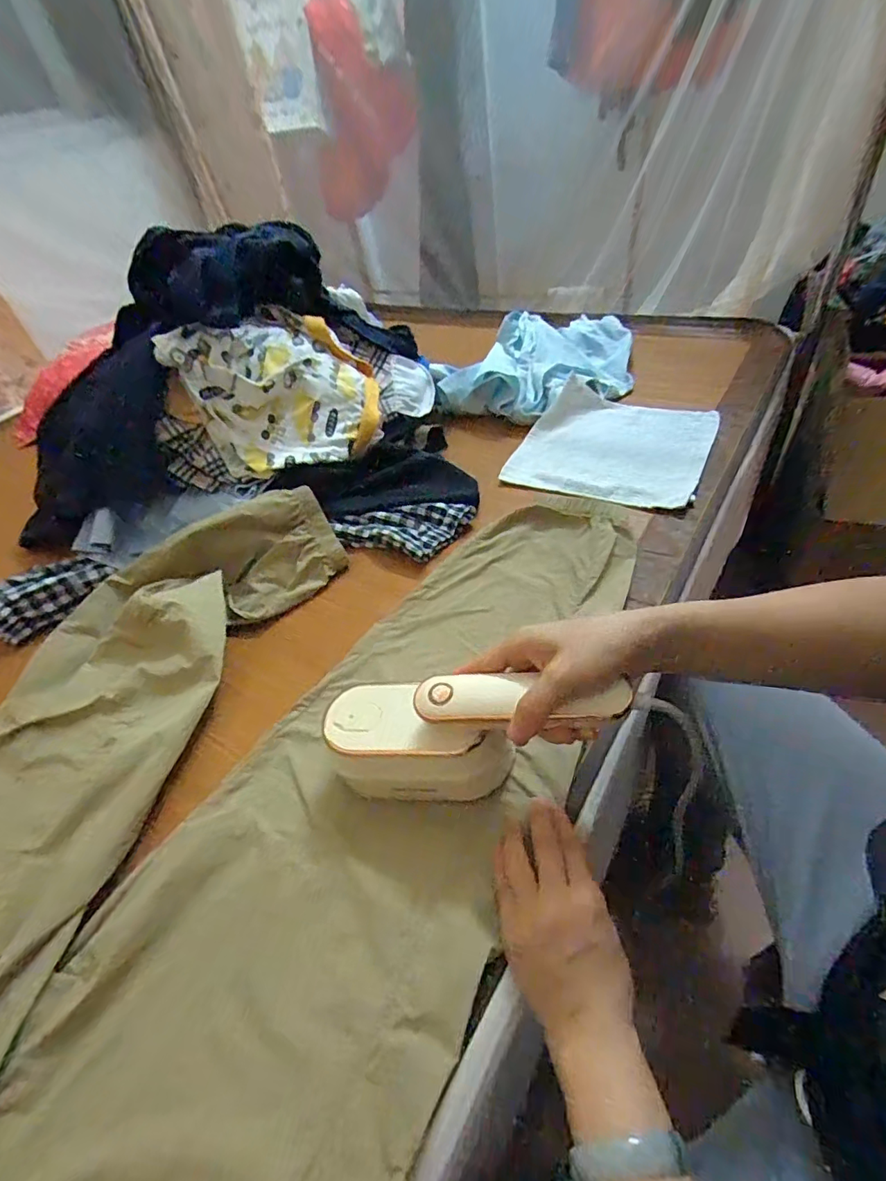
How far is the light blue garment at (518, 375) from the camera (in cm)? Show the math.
Edges: (429, 368), (630, 368)
Actual size across the line of sight ≈ 33.4 cm
Size in pixels = 630 - 429 = 201 px
Focal length ≈ 520 px
Depth = focal length * actual size / size in pixels = 520 * 33.4 / 201 = 86.4 cm
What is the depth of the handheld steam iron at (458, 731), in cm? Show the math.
Edges: (327, 712), (628, 712)
Actual size across the line of sight ≈ 22.1 cm
Size in pixels = 628 - 327 = 301 px
Depth = focal length * actual size / size in pixels = 520 * 22.1 / 301 = 38.2 cm
